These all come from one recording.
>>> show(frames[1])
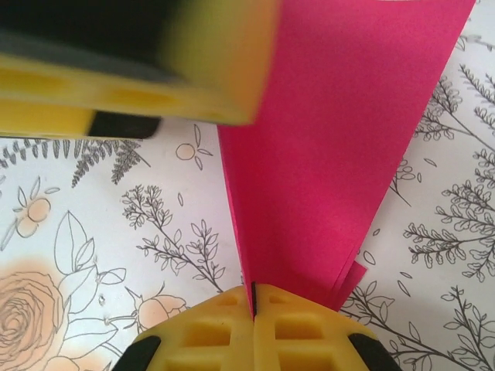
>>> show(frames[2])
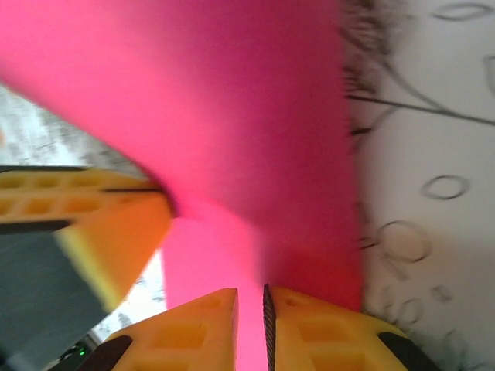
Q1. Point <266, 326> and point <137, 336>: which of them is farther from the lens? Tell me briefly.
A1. Point <266, 326>, I'd say.

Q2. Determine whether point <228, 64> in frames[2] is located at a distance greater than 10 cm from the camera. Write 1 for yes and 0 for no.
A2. 0

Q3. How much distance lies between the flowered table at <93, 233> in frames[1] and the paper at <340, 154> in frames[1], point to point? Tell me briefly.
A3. Somewhere around 10.3 cm.

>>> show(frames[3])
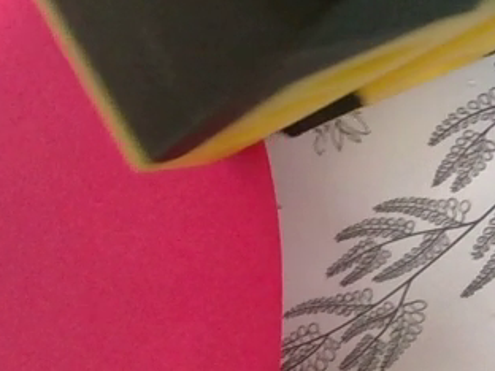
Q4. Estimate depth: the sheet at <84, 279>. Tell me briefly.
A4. Somewhere near 13.2 cm.

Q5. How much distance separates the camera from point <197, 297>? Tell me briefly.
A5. Close to 12.6 cm.

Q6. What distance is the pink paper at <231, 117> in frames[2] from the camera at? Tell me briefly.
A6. Looks like 7.3 cm.

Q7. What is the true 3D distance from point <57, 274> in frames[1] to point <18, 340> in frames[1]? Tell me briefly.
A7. ~2.5 cm

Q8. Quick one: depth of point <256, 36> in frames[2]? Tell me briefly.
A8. I'd estimate 6.0 cm.

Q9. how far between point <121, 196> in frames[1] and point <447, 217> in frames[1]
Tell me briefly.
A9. 12.5 cm or so.

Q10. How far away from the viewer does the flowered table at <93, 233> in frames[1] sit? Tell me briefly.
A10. Roughly 12.0 cm.

